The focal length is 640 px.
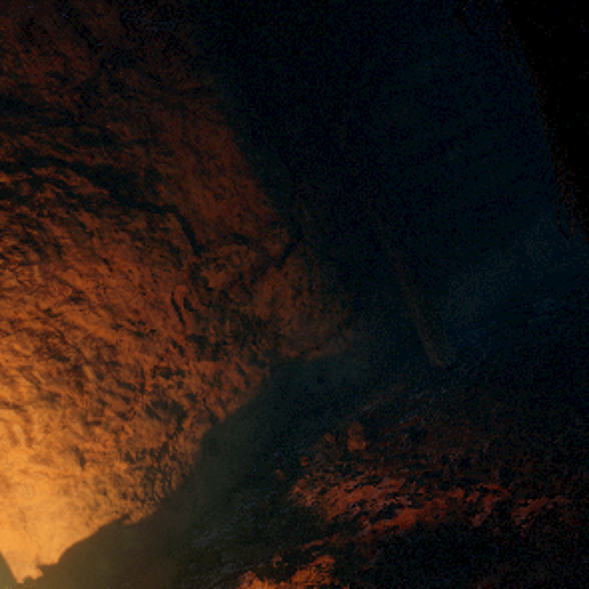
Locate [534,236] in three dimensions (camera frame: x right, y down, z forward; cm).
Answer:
(297, -72, 758)

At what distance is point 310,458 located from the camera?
6.30 meters

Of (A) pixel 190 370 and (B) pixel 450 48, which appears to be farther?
(B) pixel 450 48

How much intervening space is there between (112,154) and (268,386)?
109 inches

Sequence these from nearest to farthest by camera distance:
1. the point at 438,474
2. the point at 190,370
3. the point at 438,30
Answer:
1. the point at 438,474
2. the point at 190,370
3. the point at 438,30

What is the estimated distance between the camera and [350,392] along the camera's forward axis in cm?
729

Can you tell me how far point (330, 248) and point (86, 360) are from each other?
267 centimetres

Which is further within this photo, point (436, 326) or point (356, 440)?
point (436, 326)

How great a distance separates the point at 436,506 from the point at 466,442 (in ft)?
2.47

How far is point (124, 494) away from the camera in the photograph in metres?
5.78

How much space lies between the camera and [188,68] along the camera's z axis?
5.70m

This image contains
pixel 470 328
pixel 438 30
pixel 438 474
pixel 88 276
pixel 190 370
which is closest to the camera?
pixel 438 474

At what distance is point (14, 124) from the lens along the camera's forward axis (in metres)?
5.49

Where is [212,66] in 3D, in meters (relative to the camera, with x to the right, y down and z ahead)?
(-0.72, -2.07, 5.81)

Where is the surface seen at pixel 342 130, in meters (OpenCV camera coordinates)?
(0.49, -1.63, 6.24)

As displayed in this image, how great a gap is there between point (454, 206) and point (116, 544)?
15.6 ft

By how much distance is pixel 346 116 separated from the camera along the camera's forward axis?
6.19m

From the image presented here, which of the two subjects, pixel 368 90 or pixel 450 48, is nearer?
pixel 368 90

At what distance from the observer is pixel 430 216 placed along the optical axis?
22.9 feet

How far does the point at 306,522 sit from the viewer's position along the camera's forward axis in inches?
211

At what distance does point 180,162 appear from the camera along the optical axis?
6150 mm

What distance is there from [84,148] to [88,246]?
2.82 ft

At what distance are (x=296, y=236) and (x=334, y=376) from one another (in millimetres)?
1692
